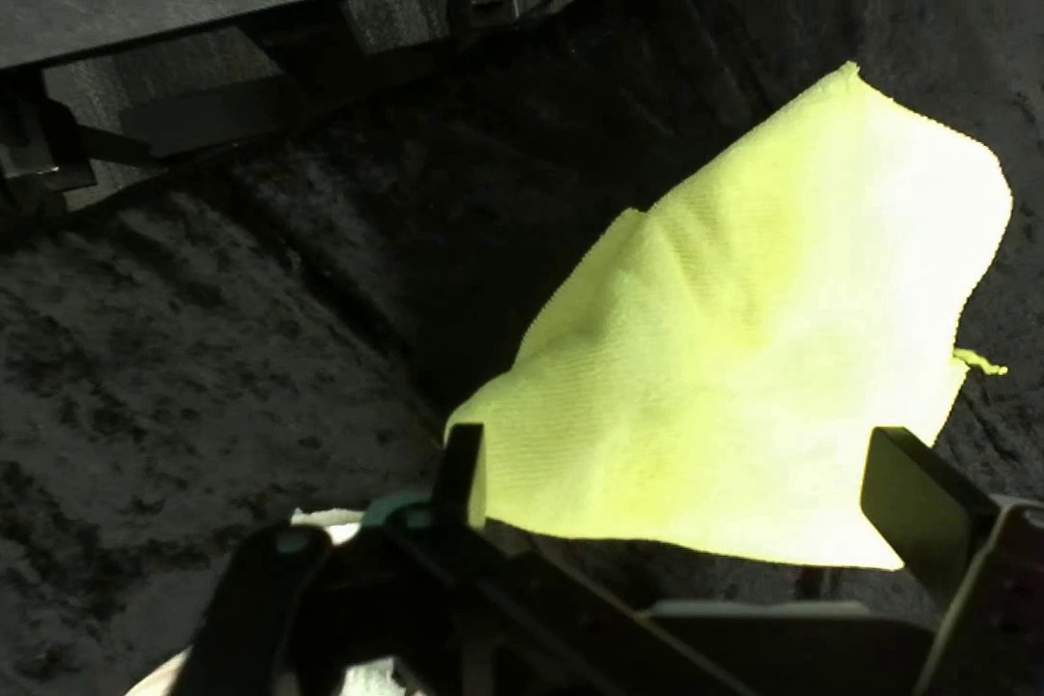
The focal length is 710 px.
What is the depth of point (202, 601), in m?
0.257
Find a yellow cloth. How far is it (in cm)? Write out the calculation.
Location: (743, 330)
Edge pixels: (646, 539), (913, 113)
Span in pixels = sqrt((913 - 646)**2 + (539 - 113)**2) = 503 px
Physical span ~ 17.0 cm
Distance = focal length * physical span / span in pixels = 710 * 17.0 / 503 = 24.0 cm
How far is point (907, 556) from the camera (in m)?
0.142
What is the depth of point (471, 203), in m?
0.243
